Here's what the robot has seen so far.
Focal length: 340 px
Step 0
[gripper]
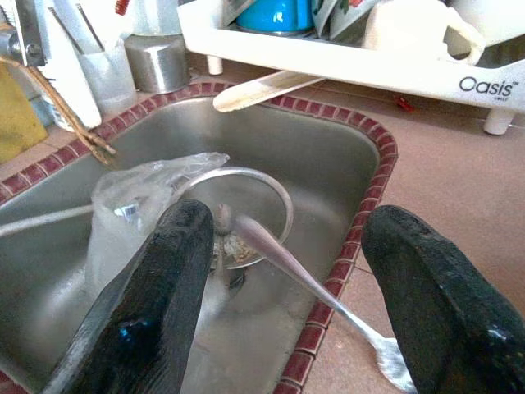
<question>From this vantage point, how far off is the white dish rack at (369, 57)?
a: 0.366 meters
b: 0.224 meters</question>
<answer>a: 0.366 meters</answer>
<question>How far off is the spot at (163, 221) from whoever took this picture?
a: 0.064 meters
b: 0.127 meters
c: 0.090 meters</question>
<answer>c: 0.090 meters</answer>
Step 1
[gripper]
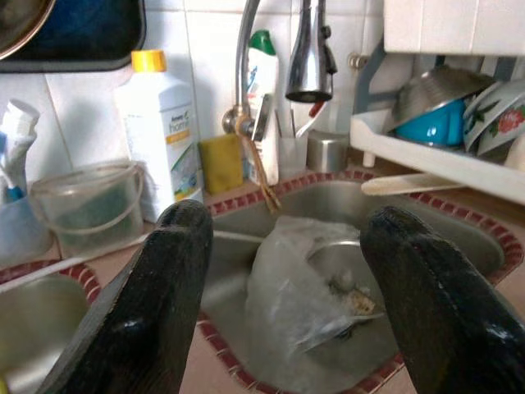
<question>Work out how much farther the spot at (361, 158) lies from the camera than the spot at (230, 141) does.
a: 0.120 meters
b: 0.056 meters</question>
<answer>a: 0.120 meters</answer>
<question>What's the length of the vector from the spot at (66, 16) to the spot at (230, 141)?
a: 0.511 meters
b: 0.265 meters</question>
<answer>b: 0.265 meters</answer>
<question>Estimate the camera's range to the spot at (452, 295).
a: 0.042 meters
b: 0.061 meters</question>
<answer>b: 0.061 meters</answer>
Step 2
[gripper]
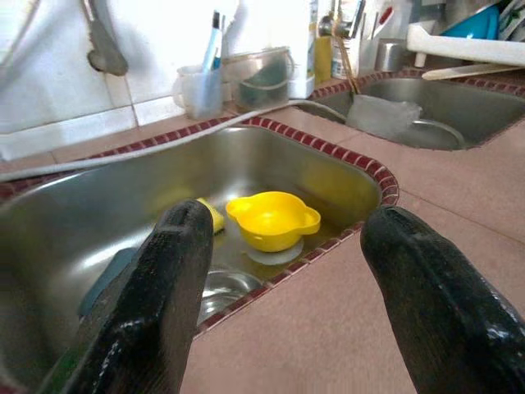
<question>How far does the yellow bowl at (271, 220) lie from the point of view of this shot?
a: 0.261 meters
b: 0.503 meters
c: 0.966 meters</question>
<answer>b: 0.503 meters</answer>
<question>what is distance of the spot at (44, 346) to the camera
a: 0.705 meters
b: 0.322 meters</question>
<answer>b: 0.322 meters</answer>
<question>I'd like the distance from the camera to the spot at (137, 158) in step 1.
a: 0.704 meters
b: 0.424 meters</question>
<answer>b: 0.424 meters</answer>
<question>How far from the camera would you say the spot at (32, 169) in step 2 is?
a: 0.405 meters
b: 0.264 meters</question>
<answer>a: 0.405 meters</answer>
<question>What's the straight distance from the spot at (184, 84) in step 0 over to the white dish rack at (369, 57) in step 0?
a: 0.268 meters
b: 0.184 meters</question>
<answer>a: 0.268 meters</answer>
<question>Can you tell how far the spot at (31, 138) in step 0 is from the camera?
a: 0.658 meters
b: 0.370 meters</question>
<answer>b: 0.370 meters</answer>
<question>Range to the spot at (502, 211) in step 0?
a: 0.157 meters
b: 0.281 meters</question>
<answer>b: 0.281 meters</answer>
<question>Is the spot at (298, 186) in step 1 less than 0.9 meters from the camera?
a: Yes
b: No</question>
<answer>a: Yes</answer>
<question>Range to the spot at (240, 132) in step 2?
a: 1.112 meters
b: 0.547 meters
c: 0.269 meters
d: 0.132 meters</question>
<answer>b: 0.547 meters</answer>
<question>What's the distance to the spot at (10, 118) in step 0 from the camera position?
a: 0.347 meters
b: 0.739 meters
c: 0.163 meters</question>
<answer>a: 0.347 meters</answer>
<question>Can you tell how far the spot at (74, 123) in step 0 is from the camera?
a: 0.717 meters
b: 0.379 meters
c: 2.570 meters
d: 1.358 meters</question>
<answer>b: 0.379 meters</answer>
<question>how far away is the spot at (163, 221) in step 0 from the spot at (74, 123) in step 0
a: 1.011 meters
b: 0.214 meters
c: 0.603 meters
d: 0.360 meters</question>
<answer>d: 0.360 meters</answer>
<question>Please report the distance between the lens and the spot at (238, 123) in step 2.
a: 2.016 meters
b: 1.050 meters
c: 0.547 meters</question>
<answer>c: 0.547 meters</answer>
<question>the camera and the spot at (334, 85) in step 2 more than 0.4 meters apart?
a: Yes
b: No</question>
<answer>a: Yes</answer>
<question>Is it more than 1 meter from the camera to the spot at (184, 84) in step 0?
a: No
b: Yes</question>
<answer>a: No</answer>
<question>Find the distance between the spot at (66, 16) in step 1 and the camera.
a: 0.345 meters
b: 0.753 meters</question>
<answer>a: 0.345 meters</answer>
